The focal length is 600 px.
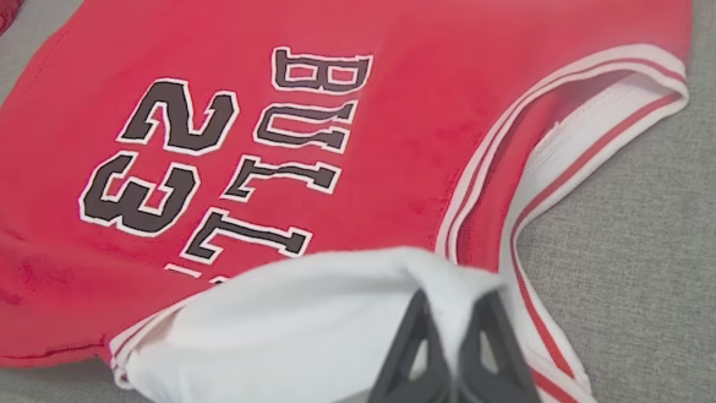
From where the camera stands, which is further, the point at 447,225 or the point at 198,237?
the point at 198,237

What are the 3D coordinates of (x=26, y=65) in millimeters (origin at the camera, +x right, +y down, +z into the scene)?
(-229, -95, 456)

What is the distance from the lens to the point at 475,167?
234mm

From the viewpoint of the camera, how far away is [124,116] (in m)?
0.366

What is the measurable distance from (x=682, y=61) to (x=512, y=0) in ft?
0.285

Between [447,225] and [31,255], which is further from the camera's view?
[31,255]

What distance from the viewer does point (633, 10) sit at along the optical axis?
0.779 ft

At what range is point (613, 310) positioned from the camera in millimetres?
191

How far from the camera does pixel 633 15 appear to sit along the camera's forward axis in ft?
0.775

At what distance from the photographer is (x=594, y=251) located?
0.666 ft

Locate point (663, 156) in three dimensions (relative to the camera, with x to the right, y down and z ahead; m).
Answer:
(0.112, -0.016, 0.210)

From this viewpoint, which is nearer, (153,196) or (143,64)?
(153,196)

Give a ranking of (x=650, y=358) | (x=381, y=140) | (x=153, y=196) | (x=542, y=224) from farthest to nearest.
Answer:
(x=153, y=196), (x=381, y=140), (x=542, y=224), (x=650, y=358)

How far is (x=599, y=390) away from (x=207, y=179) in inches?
7.99

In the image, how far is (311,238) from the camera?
257 mm

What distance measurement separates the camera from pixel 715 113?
0.210m

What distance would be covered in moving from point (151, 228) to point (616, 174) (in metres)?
0.214

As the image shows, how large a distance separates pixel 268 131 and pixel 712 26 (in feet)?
0.674

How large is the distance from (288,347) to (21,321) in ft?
0.692

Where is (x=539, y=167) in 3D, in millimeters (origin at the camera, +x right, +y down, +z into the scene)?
(69, -13, 225)

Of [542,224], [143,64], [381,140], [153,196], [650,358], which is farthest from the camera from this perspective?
[143,64]

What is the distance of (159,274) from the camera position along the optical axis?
28.4 centimetres

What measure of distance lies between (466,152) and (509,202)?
3.1 cm
